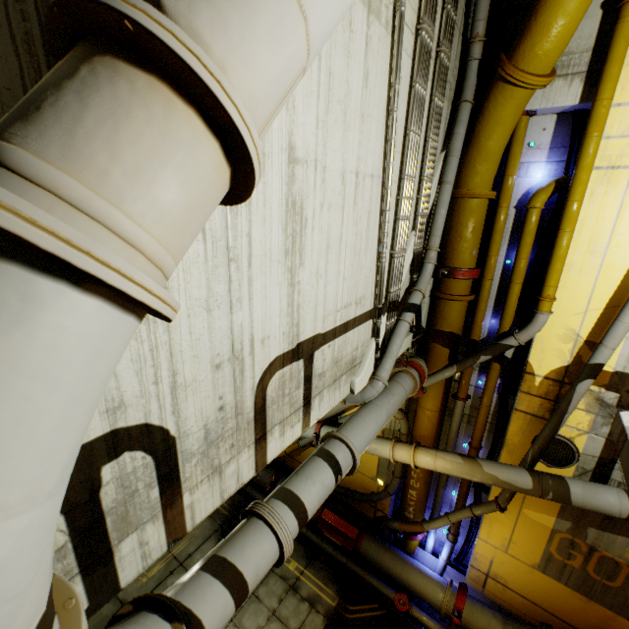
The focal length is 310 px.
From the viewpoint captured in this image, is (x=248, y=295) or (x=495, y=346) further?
(x=495, y=346)

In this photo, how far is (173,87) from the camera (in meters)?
0.78

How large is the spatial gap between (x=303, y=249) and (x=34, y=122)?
108 inches

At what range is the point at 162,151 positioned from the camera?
771mm

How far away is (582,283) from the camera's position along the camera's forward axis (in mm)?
5934

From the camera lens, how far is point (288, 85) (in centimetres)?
110

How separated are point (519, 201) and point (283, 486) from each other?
6.99 meters

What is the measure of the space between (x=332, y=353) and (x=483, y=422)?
5464 millimetres

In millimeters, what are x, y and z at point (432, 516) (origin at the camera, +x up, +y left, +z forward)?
(-5870, -3442, 9141)

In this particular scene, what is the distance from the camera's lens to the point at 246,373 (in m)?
3.05

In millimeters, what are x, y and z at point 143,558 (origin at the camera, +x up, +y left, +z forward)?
(-1973, 1378, 2541)

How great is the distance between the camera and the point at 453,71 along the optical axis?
5855mm

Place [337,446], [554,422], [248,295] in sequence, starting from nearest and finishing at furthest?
[248,295], [337,446], [554,422]

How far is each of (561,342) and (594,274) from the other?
1.42 metres

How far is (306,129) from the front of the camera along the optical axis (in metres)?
2.99

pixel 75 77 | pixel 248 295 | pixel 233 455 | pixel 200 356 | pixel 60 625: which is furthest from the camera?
pixel 233 455

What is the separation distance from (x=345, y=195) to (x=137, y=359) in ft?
9.42

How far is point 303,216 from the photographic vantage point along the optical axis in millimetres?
3232

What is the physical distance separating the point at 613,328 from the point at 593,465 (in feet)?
10.3

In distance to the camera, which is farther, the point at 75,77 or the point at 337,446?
the point at 337,446

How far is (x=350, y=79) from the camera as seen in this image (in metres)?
3.37

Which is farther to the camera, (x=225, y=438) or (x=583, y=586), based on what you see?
(x=583, y=586)

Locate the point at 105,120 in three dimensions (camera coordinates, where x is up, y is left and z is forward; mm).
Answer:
(436, 469, 706)
